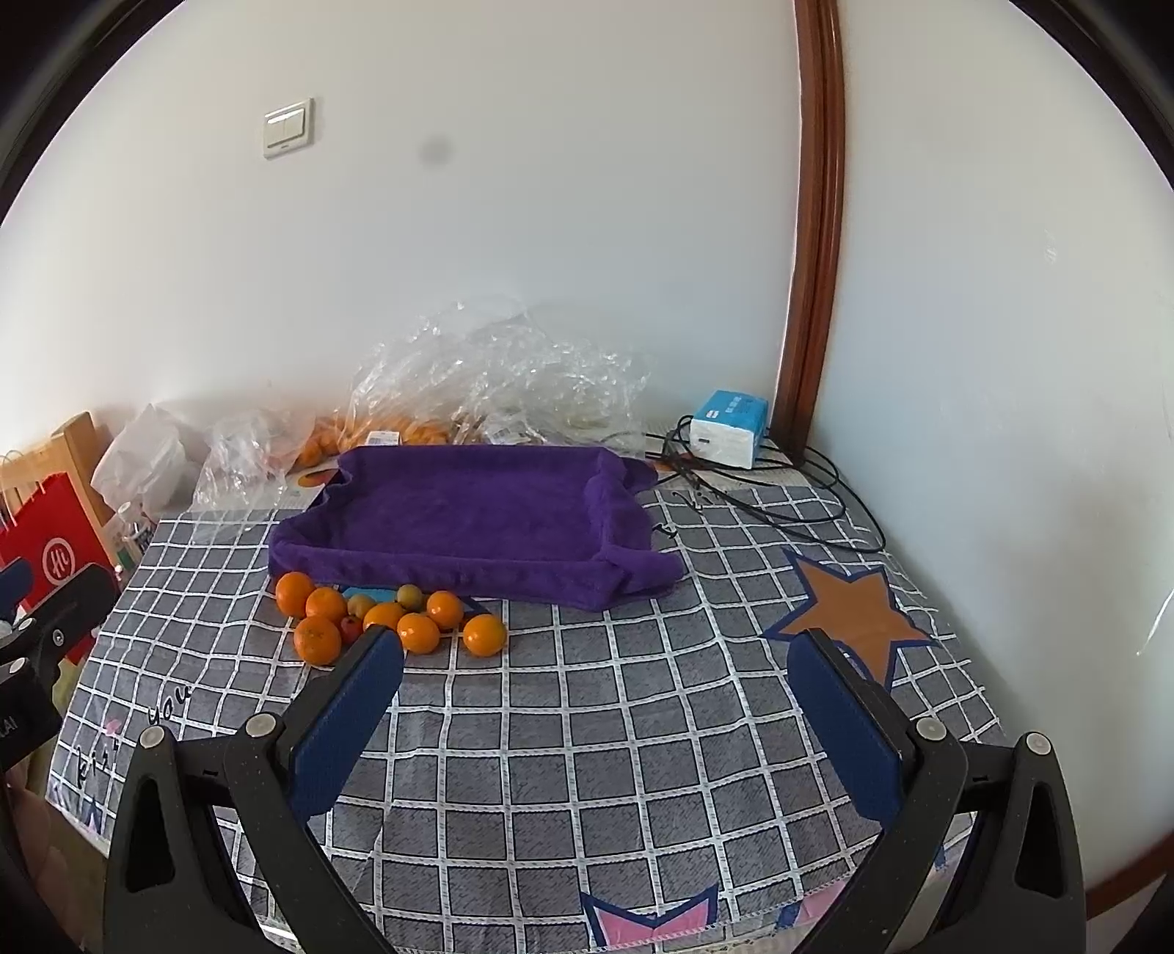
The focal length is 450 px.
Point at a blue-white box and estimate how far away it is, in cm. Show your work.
Pixel: (729, 430)
Endpoints: (691, 418), (762, 436)
Apparent span = √((762 − 691)² + (436 − 418)²) = 73 px
Real span ≈ 9.6 cm
Depth = focal length × real span ÷ apparent span = 450 × 9.6 ÷ 73 = 59.2 cm
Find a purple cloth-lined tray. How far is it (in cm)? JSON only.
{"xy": [469, 514], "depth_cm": 47.5}
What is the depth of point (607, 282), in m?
0.597
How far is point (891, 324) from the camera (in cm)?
46.5
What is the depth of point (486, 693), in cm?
30.0
